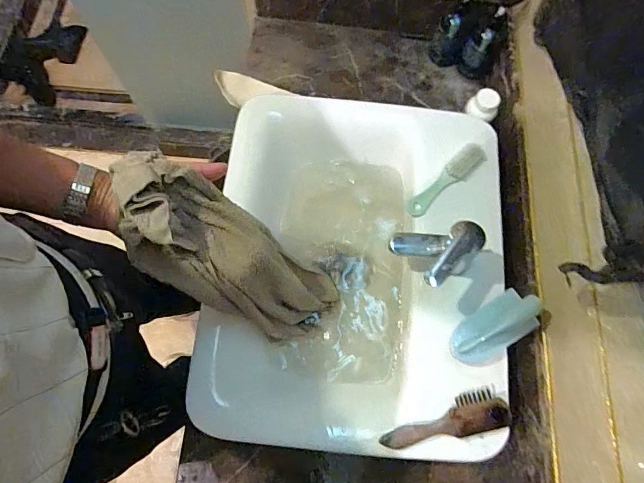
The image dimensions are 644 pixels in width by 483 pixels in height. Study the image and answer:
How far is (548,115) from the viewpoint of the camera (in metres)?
0.69

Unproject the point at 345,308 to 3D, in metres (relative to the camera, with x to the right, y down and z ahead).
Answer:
(0.037, 0.106, 0.640)

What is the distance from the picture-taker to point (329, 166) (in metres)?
0.71

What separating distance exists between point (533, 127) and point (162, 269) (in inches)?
25.43

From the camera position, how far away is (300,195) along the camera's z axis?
2.323ft

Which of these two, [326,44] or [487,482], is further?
[326,44]

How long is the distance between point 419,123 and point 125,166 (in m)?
0.47

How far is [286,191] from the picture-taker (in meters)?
0.71

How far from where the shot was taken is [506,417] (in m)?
0.53

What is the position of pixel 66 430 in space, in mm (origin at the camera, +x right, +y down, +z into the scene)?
(-185, 137, 294)

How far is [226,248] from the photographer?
0.47m

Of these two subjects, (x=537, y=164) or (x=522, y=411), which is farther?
(x=537, y=164)

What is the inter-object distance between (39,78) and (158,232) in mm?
1675

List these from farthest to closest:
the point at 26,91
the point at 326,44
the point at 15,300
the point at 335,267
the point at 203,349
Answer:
the point at 26,91
the point at 326,44
the point at 335,267
the point at 203,349
the point at 15,300

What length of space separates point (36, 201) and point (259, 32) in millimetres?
649

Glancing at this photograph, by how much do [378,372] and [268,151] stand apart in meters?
0.41

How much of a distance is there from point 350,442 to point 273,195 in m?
0.40

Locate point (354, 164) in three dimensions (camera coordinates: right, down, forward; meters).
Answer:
(0.056, -0.134, 0.712)

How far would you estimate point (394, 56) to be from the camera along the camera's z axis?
0.88m

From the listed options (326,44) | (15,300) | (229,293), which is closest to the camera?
(15,300)

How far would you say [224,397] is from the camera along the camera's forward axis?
54.7 centimetres

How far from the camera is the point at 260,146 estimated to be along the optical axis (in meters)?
0.70

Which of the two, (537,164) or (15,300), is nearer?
(15,300)
